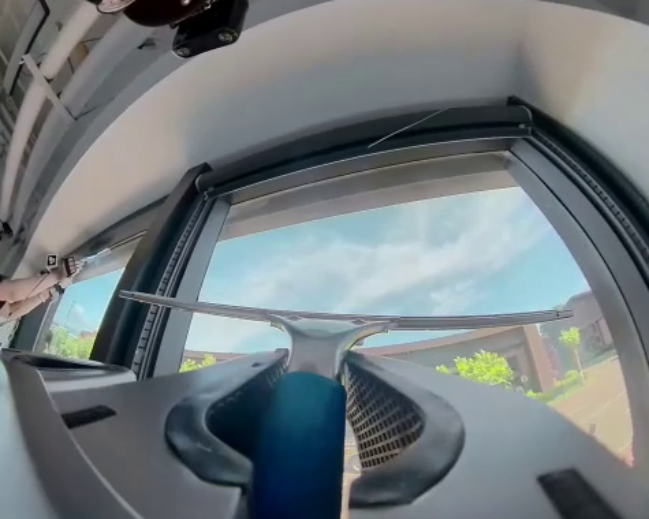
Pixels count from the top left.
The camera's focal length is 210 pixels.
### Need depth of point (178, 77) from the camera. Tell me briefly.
The estimated depth of point (178, 77) from the camera is 11.3 inches.

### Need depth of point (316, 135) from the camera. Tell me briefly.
The estimated depth of point (316, 135) from the camera is 16.1 inches.

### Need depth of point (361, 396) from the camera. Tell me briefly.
The estimated depth of point (361, 396) from the camera is 3.4 inches.

